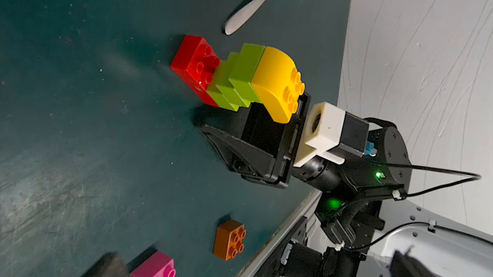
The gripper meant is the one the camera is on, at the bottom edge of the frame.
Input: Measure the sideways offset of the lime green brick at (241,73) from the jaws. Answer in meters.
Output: left 0.014m
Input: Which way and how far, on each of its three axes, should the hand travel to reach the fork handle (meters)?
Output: left 0.013m, then up 0.001m, then forward 0.292m
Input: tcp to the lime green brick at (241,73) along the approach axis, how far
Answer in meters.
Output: 0.159m
